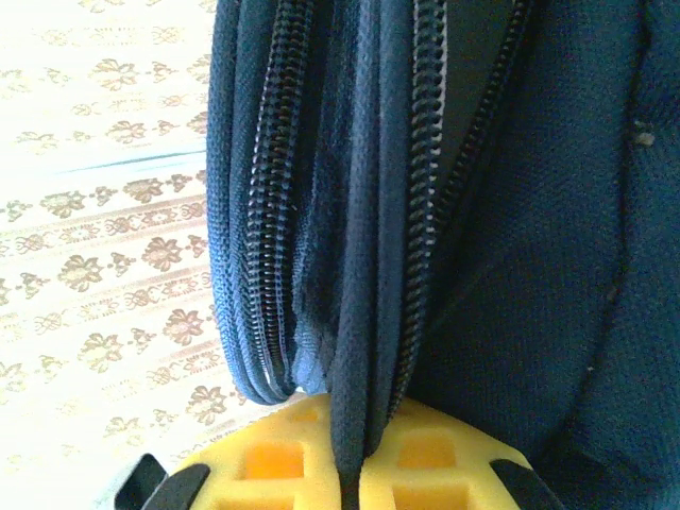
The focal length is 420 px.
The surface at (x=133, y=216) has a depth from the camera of 30 inches.
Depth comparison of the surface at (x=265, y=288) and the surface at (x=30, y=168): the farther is the surface at (x=30, y=168).
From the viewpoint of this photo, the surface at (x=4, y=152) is 26 inches away.
